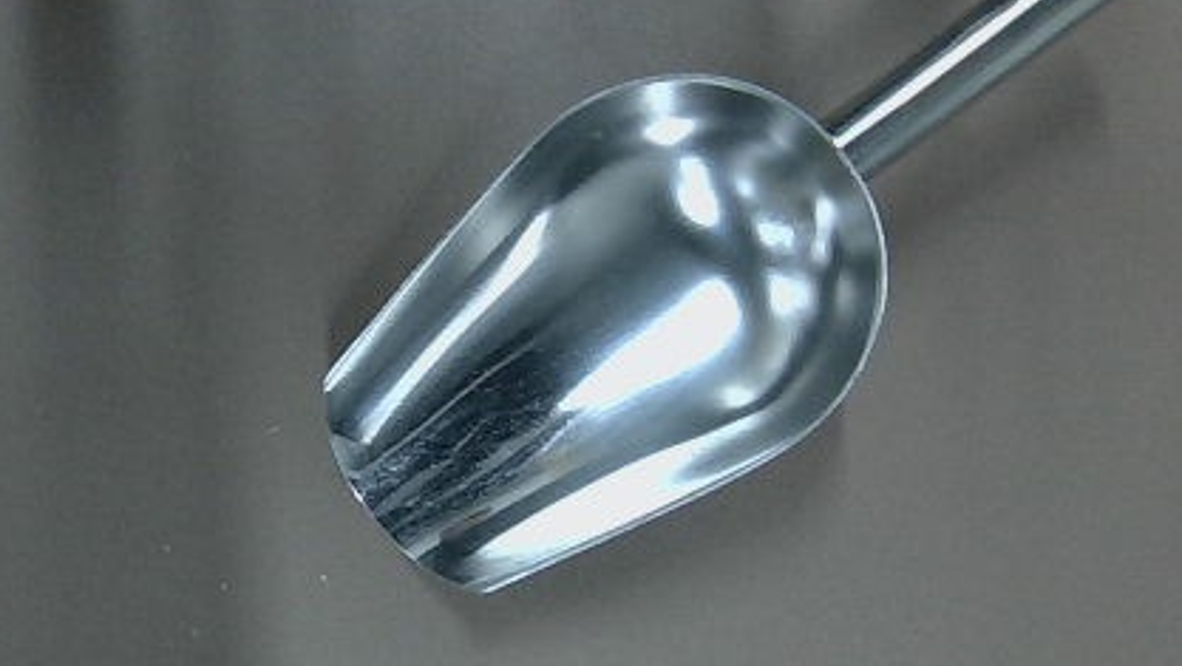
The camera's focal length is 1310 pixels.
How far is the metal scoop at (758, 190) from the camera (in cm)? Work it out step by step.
True size ≈ 7.9 cm
Edges: (648, 80), (881, 313)
Size in pixels = √((881 - 648)² + (313 - 80)²) = 330 px
Depth = focal length × true size / size in pixels = 1310 × 7.9 / 330 = 31.4 cm
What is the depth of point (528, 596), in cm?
35.6
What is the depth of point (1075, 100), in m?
0.353
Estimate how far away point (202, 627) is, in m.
0.358
